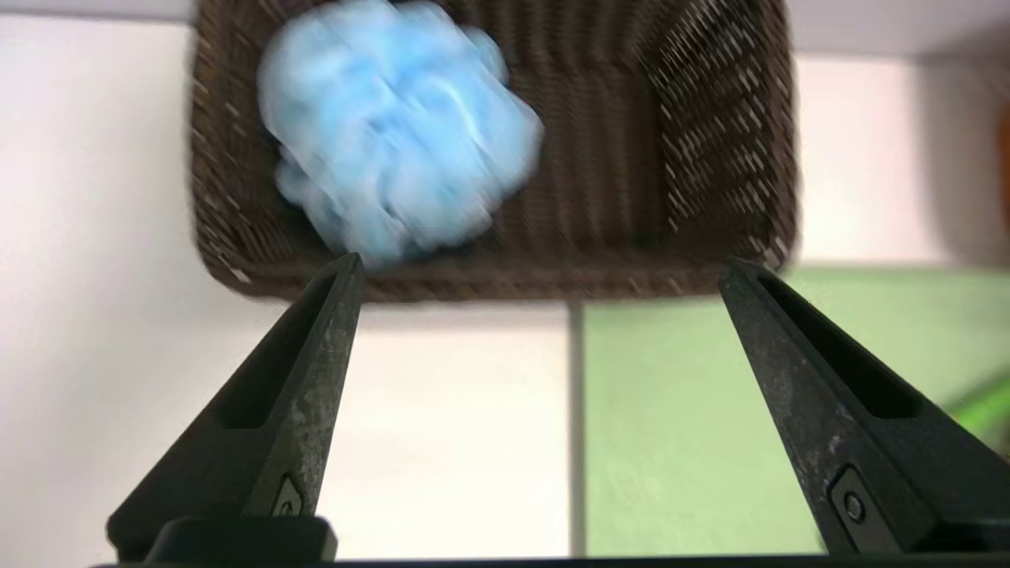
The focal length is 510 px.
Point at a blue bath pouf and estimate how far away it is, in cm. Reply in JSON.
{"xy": [394, 126], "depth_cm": 23.2}
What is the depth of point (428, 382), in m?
0.333
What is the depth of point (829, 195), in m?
0.376
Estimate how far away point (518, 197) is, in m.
0.342
